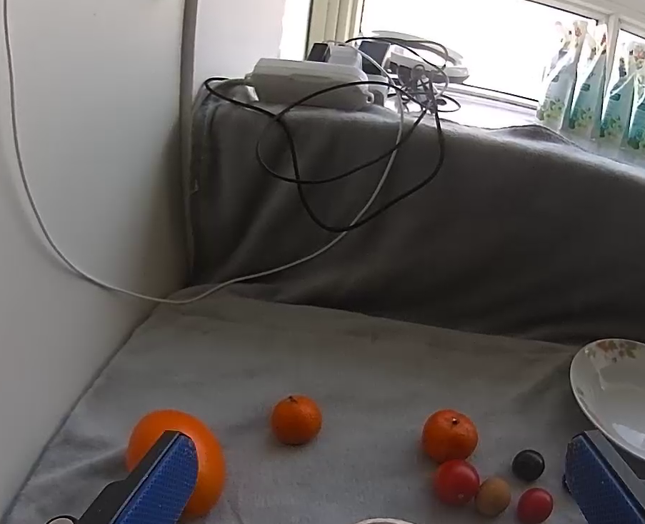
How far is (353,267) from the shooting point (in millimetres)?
462

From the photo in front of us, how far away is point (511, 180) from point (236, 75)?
0.358 metres

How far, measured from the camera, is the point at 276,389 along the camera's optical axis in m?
0.348

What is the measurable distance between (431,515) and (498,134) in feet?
1.172

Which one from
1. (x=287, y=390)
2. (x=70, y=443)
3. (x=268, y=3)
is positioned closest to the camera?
(x=70, y=443)

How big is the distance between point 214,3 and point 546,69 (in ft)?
2.015

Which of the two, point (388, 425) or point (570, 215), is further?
point (570, 215)

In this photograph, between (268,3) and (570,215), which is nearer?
(570,215)

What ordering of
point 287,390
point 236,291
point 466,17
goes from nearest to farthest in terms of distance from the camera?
point 287,390 → point 236,291 → point 466,17

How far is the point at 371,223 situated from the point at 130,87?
270 mm

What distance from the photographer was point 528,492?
9.44 inches

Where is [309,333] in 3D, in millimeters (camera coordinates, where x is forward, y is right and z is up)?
(415, -13, -68)

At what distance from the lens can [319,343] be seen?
0.403m

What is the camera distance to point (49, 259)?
0.281 meters

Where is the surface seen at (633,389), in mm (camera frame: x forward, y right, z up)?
(341, 307, -122)

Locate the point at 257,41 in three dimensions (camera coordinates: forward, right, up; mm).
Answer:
(562, -99, 311)

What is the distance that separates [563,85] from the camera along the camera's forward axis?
66.7 centimetres

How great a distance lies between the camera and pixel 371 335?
415 millimetres

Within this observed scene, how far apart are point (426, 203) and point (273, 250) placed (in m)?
0.171

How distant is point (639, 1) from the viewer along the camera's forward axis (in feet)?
2.558

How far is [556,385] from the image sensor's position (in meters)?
0.352

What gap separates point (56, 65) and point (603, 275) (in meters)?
0.539

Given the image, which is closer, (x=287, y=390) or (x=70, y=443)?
(x=70, y=443)
